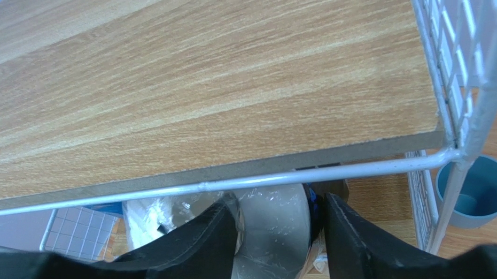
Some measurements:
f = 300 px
Q: Checking: how far is the top board at pixel (195,90) from my camera right now? Answer in a sentence.
A: The camera is 10.3 cm from the top board at pixel (195,90).
Q: Align with the top board at pixel (195,90): left or right? Tell me briefly.
A: Left.
Q: The blue cup at pixel (475,199) is on the left or the right of the end effector? Tell me briefly.
A: Right.
Q: Tell me the along-axis distance from the gripper's tips to the blue cup at pixel (475,199). Tell me briefly.
A: About 14.7 cm along the axis.
